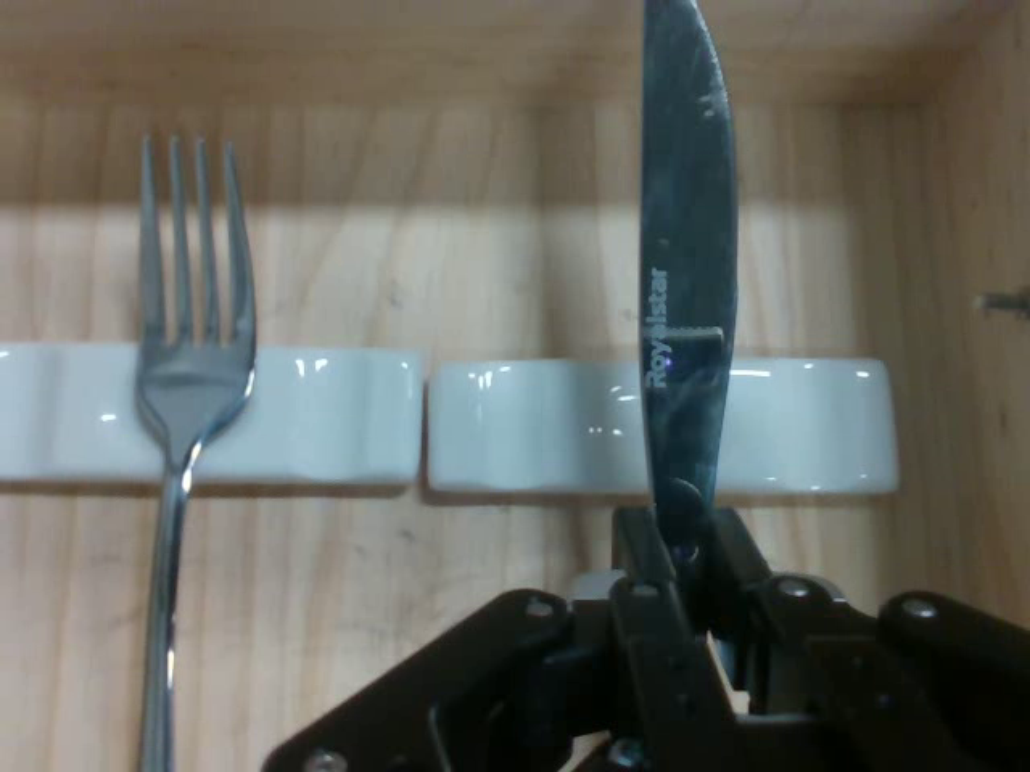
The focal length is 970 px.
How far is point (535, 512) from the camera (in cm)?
23.8
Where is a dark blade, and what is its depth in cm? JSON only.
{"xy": [688, 197], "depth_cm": 16.9}
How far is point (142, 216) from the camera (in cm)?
24.5
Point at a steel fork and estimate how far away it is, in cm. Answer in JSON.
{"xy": [195, 385], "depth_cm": 22.9}
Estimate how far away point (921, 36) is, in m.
0.226
